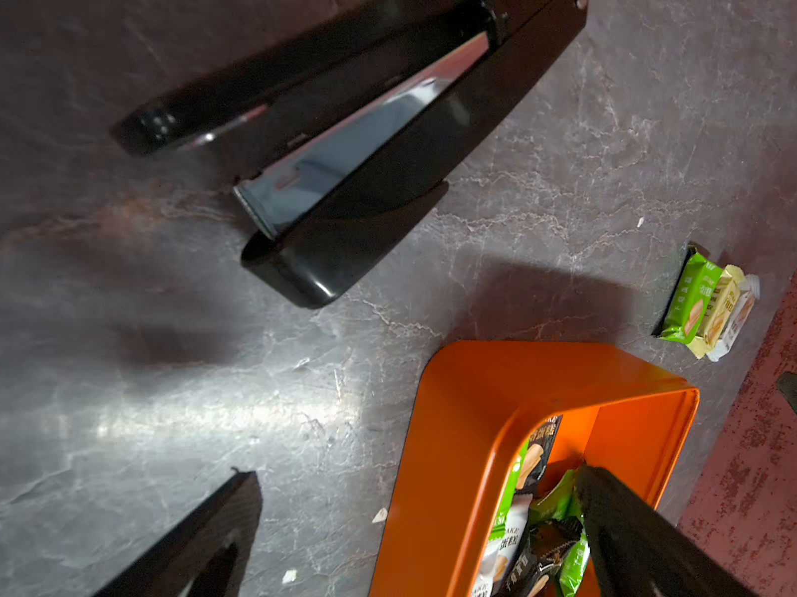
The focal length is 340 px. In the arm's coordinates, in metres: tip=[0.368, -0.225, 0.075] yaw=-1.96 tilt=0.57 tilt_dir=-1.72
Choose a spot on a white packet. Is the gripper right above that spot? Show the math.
White packet: at (750, 282)
Where the gripper would land: (344, 377)
Offset right in the image ≈ 0.432 m
Offset up in the image ≈ -0.028 m, ignoring height (the point only appears above the landing spot because of the viewpoint)
Image right, in the arm's axes = (cos(yaw), sin(yaw)) = (cos(-1.96), sin(-1.96)) = (-0.379, -0.925)
Image up, in the arm's axes = (-sin(yaw), cos(yaw)) = (0.925, -0.379)
Move = offset right × image right + offset up × image up = 0.432 × (-0.379, -0.925) + (-0.028) × (0.925, -0.379) = (-0.190, -0.389) m
Target = tip + move = (0.368, -0.225) + (-0.190, -0.389) = (0.178, -0.614) m
Distance to move = √((-0.190)² + (-0.389)²) = 0.433 m
Lined up (within 0.02 m)? 0.433 ≥ 0.02, so no
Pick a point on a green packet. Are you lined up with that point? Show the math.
Green packet: at (701, 274)
Where the gripper would land: (344, 377)
Offset right in the image ≈ 0.300 m
Offset up in the image ≈ 0.000 m
Image right, in the arm's axes = (cos(yaw), sin(yaw)) = (cos(-1.96), sin(-1.96)) = (-0.379, -0.925)
Image up, in the arm's axes = (-sin(yaw), cos(yaw)) = (0.925, -0.379)
Move = offset right × image right + offset up × image up = 0.300 × (-0.379, -0.925) + 0.000 × (0.925, -0.379) = (-0.114, -0.278) m
Target = tip + move = (0.368, -0.225) + (-0.114, -0.278) = (0.254, -0.503) m
Distance to move = √((-0.114)² + (-0.278)²) = 0.300 m
Lined up (within 0.02 m)? 0.300 ≥ 0.02, so no
